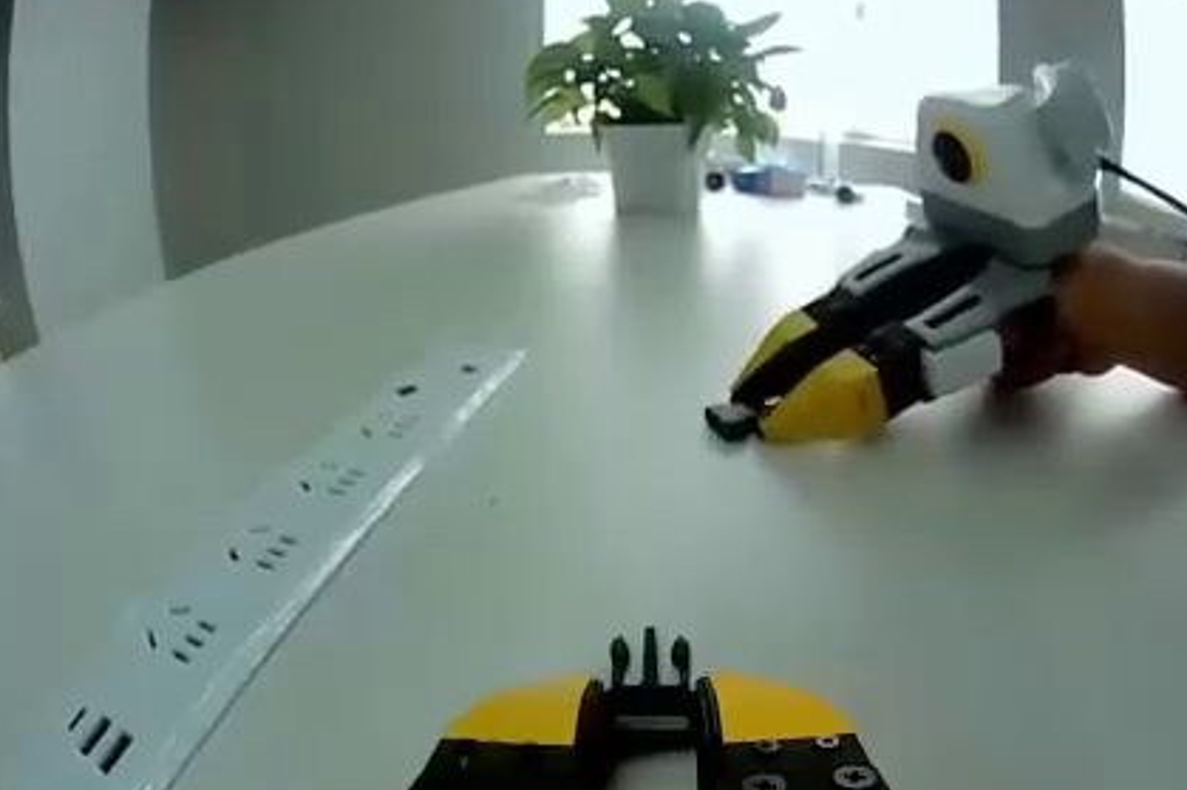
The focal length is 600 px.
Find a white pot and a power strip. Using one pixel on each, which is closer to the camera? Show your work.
White pot: at (652, 159), depth ≈ 75.5 cm
Power strip: at (256, 570), depth ≈ 15.7 cm
Compare the depths: 15.7 < 75.5
Answer: power strip
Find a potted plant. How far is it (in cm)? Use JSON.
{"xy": [658, 72], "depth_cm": 67.9}
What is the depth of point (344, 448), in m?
0.23
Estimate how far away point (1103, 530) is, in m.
0.17
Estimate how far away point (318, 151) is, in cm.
207.1
